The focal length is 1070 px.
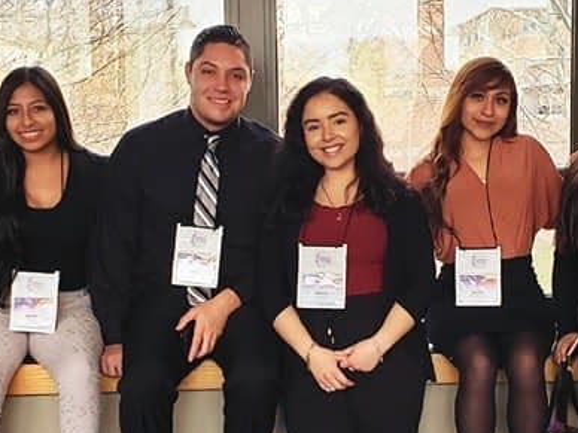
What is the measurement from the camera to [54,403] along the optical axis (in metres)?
2.68

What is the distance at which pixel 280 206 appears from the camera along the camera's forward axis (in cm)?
259

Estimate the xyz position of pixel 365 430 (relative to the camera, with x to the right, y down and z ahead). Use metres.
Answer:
(0.18, 0.51, 2.50)

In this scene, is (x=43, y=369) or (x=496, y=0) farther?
(x=496, y=0)

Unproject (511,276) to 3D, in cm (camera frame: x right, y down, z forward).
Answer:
(57, 15, 272)

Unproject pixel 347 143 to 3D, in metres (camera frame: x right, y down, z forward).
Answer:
(0.14, -0.17, 2.58)

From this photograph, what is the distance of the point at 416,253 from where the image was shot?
8.41ft

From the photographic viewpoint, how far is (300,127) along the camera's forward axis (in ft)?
8.70

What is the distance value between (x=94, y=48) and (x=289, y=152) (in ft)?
3.13

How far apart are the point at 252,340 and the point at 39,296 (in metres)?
0.54

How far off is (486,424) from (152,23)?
160 cm

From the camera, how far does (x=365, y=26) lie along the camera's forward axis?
3.36 m

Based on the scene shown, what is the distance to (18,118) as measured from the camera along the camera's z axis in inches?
106

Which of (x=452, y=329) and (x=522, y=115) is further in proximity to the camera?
(x=522, y=115)

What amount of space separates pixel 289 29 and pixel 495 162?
2.92 feet

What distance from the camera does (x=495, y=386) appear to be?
8.73 ft

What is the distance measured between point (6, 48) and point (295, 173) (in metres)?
1.19

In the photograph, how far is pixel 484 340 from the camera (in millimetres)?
2656

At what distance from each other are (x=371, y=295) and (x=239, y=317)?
34 centimetres

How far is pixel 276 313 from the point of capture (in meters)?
2.56

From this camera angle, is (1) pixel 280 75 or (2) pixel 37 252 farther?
(1) pixel 280 75
